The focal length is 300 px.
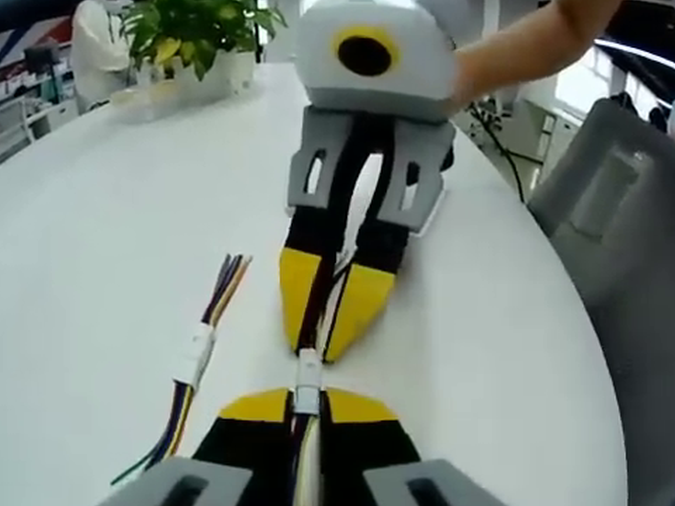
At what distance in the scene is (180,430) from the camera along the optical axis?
10.0cm

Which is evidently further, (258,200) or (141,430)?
(258,200)

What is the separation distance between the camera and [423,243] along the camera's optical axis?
0.716 ft

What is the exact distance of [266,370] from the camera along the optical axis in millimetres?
131

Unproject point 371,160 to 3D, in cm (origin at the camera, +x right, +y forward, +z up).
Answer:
(4.1, 33.3, 10.7)

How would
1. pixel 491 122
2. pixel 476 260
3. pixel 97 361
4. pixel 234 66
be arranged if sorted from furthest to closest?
pixel 491 122 > pixel 234 66 > pixel 476 260 > pixel 97 361

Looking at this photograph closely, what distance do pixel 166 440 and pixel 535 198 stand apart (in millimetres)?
388

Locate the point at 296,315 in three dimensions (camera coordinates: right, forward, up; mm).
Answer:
(-19, 136, -30)

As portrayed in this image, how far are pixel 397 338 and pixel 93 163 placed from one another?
18.61 inches

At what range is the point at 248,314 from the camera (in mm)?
156

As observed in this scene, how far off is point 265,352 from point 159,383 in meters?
0.06

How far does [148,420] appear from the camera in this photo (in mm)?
99

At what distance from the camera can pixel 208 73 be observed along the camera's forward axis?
0.50 meters

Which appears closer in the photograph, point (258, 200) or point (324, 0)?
point (324, 0)

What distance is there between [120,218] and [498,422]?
0.32 m

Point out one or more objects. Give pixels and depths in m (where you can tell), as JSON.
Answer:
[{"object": "potted plant", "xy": [194, 30], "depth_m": 0.421}, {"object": "white table", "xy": [47, 283]}]

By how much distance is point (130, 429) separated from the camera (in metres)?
0.09

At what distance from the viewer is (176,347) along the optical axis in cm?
13.3
